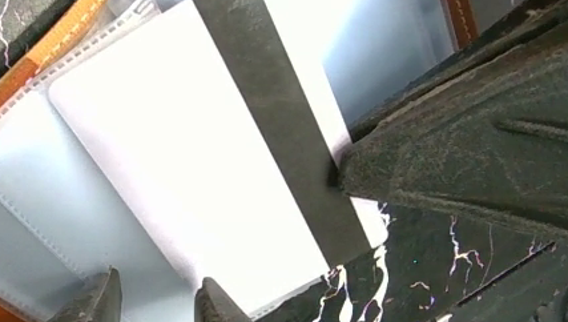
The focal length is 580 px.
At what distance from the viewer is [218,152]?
0.14m

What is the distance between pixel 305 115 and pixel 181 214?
38mm

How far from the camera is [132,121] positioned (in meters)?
0.12

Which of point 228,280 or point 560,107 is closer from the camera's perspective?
point 560,107

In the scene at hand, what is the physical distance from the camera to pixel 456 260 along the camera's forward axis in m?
0.26

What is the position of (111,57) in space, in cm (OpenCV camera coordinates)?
(-3.6, -2.2, 11.7)

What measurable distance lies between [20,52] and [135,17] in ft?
0.08

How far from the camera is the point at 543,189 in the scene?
0.14 m

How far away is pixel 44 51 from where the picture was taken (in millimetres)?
117

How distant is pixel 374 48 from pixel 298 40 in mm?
38

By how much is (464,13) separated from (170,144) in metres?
0.10

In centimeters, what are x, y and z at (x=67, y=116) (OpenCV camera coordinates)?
(-4.7, -1.0, 11.9)

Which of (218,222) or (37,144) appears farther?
(218,222)

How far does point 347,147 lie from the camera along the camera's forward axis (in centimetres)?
14.6

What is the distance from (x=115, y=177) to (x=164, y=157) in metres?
0.01

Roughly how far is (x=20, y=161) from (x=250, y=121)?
0.174 feet

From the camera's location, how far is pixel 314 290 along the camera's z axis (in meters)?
0.21

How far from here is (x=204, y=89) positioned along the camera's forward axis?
0.420 ft

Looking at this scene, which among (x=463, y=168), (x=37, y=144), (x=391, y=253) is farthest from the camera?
(x=391, y=253)

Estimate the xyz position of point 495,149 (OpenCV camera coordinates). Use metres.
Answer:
(0.045, -0.002, 0.139)

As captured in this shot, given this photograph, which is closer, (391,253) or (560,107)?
(560,107)

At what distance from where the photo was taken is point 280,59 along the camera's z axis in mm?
131

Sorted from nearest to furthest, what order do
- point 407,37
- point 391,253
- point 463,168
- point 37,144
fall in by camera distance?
point 37,144
point 463,168
point 407,37
point 391,253
